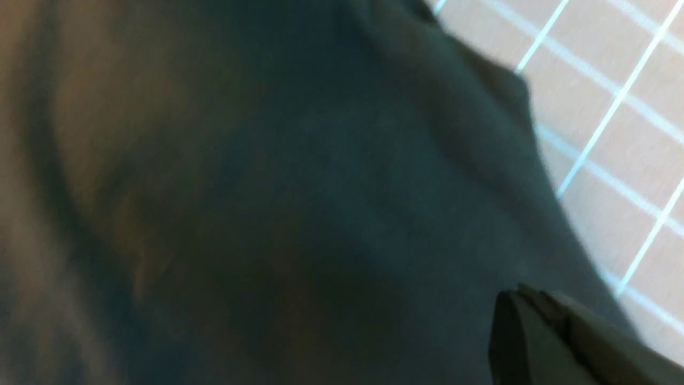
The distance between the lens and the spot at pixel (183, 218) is 20.3 cm.
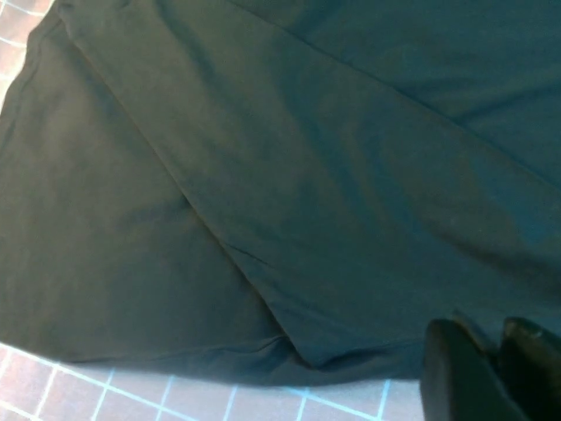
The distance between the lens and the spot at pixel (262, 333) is 36.5 cm.
